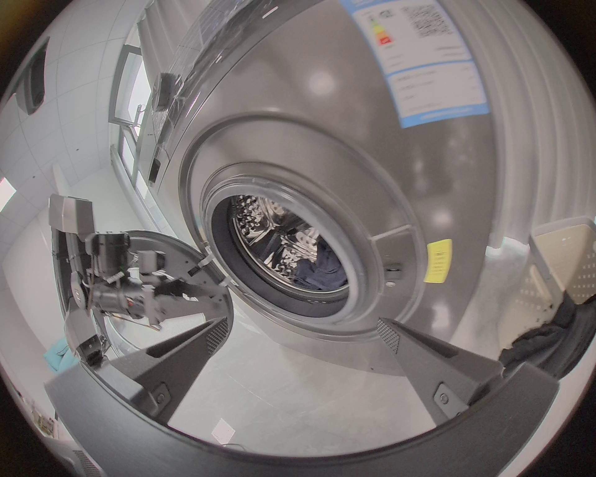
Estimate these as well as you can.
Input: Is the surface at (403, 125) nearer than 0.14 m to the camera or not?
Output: yes
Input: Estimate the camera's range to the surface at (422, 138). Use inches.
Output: Approximately 3.2 in.
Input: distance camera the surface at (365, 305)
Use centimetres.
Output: It's roughly 21.3 cm from the lens.
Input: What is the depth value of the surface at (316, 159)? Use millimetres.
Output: Depth: 131 mm.
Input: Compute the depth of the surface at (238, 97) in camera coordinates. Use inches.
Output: It's about 4.5 in away.
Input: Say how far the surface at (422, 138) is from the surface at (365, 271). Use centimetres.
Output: Approximately 14.4 cm.
